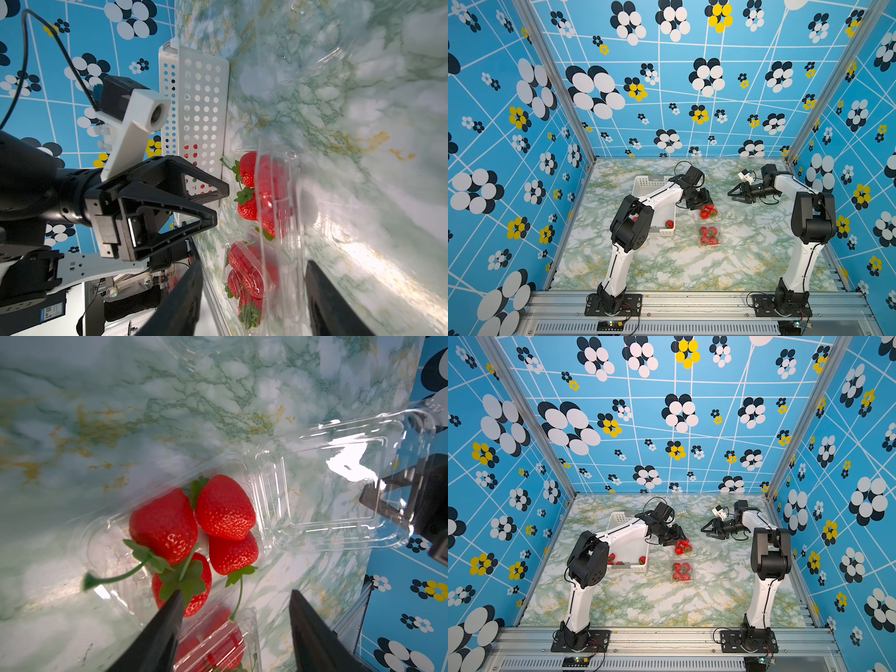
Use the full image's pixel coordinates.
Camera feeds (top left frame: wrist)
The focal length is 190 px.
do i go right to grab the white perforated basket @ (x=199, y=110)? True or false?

false

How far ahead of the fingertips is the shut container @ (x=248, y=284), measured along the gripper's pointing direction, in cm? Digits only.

7.8

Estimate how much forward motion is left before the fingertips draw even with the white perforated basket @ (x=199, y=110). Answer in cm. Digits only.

22.9

